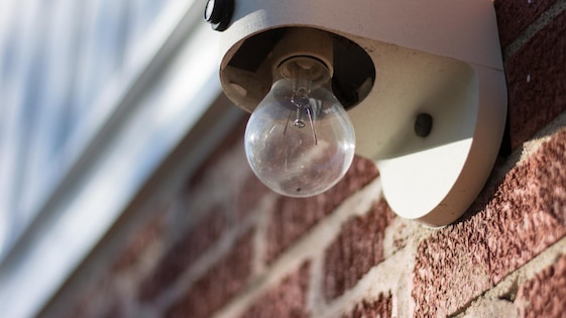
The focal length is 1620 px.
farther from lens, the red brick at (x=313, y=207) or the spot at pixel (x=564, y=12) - the red brick at (x=313, y=207)
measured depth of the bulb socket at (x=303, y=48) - 92.9 cm
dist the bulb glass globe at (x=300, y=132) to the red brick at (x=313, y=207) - 27.9 cm
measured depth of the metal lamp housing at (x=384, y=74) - 95.4 cm
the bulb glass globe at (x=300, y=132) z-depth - 91.5 cm
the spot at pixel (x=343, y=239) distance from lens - 111.7 cm
